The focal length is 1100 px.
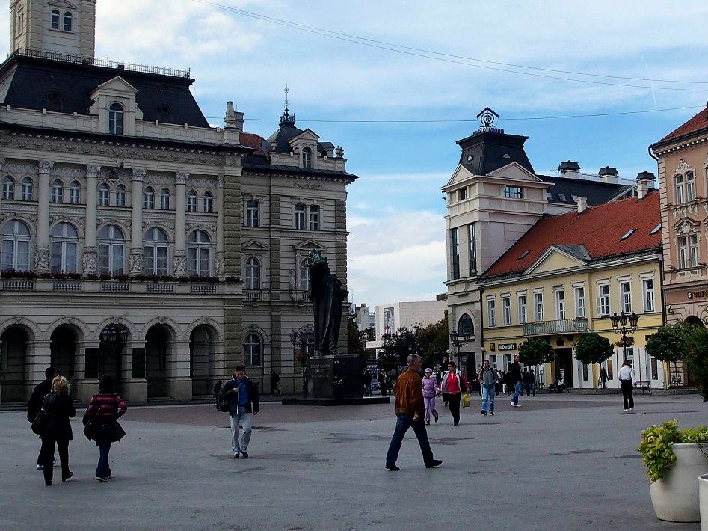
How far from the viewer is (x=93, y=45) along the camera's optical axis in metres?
67.1

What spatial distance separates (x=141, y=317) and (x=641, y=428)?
41.1m

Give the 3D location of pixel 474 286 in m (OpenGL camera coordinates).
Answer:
(8.71, -1.52, -79.58)

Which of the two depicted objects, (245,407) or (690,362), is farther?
(245,407)

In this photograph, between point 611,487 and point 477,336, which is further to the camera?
point 477,336

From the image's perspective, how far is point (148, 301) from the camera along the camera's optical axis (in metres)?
61.8

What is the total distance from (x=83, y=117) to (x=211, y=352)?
594 inches

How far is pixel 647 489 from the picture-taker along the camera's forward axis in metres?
13.9

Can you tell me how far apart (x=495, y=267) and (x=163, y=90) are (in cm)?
2724

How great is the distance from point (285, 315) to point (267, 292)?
1931 mm

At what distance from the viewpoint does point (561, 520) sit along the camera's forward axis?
1176 centimetres

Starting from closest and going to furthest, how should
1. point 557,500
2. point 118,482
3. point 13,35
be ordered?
1. point 557,500
2. point 118,482
3. point 13,35

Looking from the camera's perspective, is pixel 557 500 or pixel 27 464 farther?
pixel 27 464

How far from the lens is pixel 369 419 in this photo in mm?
32841

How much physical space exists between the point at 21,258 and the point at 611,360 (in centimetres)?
3274

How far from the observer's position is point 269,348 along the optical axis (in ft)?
232

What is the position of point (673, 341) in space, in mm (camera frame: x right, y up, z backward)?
(14270, -3390, -48683)

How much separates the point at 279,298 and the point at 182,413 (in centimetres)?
2887

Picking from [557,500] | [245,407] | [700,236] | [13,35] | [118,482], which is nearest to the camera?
[557,500]

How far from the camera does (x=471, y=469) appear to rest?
1732cm

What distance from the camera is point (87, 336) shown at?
2361 inches

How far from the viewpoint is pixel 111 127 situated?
203 feet

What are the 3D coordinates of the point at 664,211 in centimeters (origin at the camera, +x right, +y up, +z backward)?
(1666, 289, -5815)
